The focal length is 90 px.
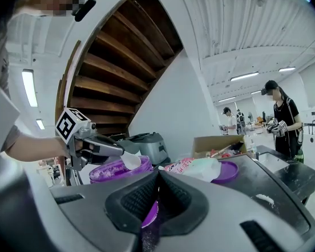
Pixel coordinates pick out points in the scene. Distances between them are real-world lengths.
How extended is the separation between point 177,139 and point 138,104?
106.4cm

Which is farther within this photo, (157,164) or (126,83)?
(126,83)

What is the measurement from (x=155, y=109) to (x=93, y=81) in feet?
3.59

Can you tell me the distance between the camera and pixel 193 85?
4.311ft

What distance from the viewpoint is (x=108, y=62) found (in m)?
0.88

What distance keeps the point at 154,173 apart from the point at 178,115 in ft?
4.61

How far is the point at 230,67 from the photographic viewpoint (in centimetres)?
196.8

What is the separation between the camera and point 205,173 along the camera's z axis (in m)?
0.25

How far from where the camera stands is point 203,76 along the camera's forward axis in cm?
190.9

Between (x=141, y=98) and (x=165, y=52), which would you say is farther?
(x=141, y=98)

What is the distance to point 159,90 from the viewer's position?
1.56 m

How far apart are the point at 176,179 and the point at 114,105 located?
1.61 m

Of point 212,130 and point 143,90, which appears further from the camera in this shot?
point 143,90

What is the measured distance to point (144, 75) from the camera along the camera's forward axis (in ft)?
4.53

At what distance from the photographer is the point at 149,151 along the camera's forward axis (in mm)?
1095

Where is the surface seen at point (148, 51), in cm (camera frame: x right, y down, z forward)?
(-15.0, -110.4, 104.6)

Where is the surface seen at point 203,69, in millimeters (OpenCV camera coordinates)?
(1215, -1539, 1940)
